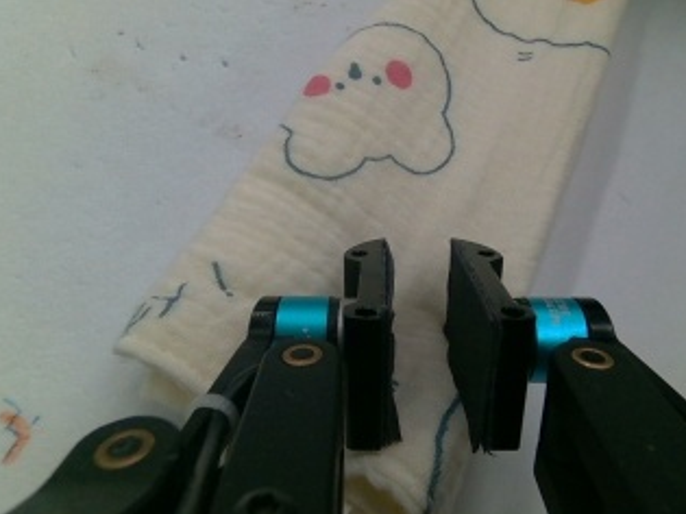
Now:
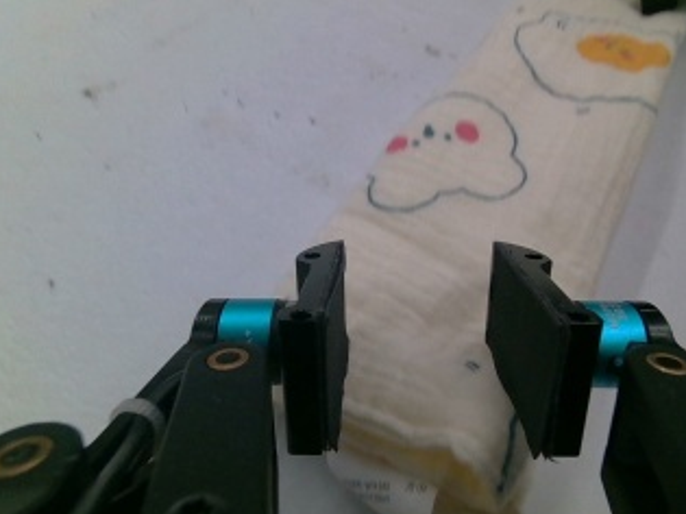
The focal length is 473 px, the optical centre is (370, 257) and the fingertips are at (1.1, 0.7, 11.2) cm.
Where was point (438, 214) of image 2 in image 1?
[364, 184]
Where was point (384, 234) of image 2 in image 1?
[304, 206]
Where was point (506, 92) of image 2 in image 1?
[444, 25]
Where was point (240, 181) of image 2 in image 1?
[137, 138]
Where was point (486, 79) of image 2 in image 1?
[423, 7]
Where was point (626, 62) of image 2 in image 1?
out of view
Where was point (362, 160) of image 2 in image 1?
[280, 106]
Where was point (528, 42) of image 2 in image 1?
out of view
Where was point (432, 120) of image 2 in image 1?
[360, 58]
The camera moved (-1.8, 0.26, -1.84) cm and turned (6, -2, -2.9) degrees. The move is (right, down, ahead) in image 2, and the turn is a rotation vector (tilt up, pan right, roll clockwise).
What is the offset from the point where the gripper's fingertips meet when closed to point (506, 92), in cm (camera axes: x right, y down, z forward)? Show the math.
In image 1: (444, 25)
Lens distortion: small
With the camera's turn undone = (444, 25) rotated by (-6, 2, 2.9) degrees = (467, 87)
Disparity in x = 467 - 506 = -39 px
Pixels from centre = 467 - 370 = 97 px
Depth = (focal length * move right - pixels from centre * move ahead) / disparity = (473 * (-1.8) - 97 * (-1.84)) / (-39) = (-851.4 - (-178.48)) / (-39) = -672.92 / (-39) = 17.3 cm
Right of the camera = (x - centre x) * depth / focal length = (506 - 370) * 17.3 / 473 = 5.0 cm
Down from the camera = (y - centre y) * depth / focal length = (92 - 257) * 17.3 / 473 = -6.0 cm
From the fingertips = (right, down, depth) - fingertips = (5.0, -6.0, 17.3) - (1.1, 0.7, 11.2) = (3.9, -6.7, 6.1) cm
Between the fingers? no
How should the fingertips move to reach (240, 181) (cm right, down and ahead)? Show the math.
In image 1: (137, 138)
Lens distortion: small
With the camera's turn undone = (137, 138) rotated by (-6, 2, 2.9) degrees = (167, 180)
Disparity in x = 167 - 240 = -73 px
Pixels from centre = 167 - 370 = -203 px
Depth = (focal length * move right - pixels from centre * move ahead) / disparity = (473 * (-1.8) - (-203) * (-1.84)) / (-73) = (-851.4 - 373.52) / (-73) = -1224.92 / (-73) = 16.8 cm
Right of the camera = (x - centre x) * depth / focal length = (240 - 370) * 16.8 / 473 = -4.6 cm
Down from the camera = (y - centre y) * depth / focal length = (181 - 257) * 16.8 / 473 = -2.7 cm
From the fingertips = (right, down, depth) - fingertips = (-4.6, -2.7, 16.8) - (1.1, 0.7, 11.2) = (-5.7, -3.4, 5.6) cm
Between the fingers? no
